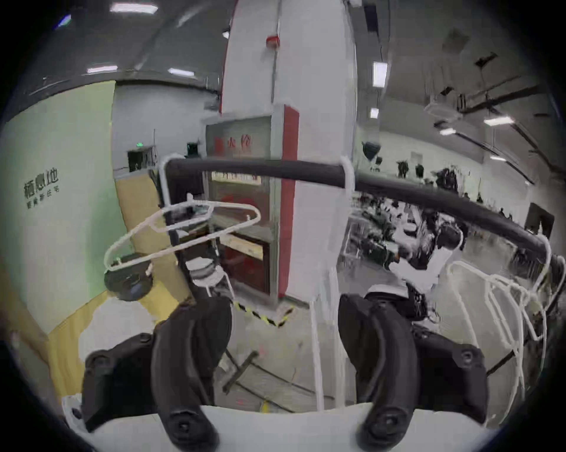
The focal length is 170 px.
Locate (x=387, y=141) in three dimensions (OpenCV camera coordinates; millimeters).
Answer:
(3190, -2578, 4068)

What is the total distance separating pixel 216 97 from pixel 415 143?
717.0cm

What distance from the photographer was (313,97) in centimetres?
81.0

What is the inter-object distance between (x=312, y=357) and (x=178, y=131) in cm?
631.8

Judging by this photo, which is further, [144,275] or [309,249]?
[309,249]

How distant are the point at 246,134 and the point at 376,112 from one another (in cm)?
517.1

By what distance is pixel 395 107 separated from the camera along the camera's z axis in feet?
11.424

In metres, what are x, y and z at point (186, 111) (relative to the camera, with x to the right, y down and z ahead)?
(-3.201, -3.823, 4.116)

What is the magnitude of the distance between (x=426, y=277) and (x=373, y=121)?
204.13 inches

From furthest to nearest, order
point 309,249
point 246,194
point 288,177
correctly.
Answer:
1. point 309,249
2. point 246,194
3. point 288,177

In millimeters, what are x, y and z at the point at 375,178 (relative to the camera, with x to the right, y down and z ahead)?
(76, -39, 122)

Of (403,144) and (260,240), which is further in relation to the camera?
(403,144)

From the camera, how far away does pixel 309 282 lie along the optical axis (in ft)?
4.593

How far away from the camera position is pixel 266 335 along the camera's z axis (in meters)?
1.241

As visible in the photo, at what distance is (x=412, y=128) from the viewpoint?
3530 millimetres

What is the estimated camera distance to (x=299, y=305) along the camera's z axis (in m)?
1.534

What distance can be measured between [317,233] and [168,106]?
18.807 feet

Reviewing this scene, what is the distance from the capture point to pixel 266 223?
1.076 metres

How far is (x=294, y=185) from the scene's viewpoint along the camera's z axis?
109.3 cm

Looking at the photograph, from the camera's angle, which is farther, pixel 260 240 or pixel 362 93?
pixel 362 93

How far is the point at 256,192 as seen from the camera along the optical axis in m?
1.014

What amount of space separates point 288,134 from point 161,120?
522.4 centimetres

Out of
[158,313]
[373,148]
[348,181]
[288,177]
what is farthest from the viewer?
[373,148]
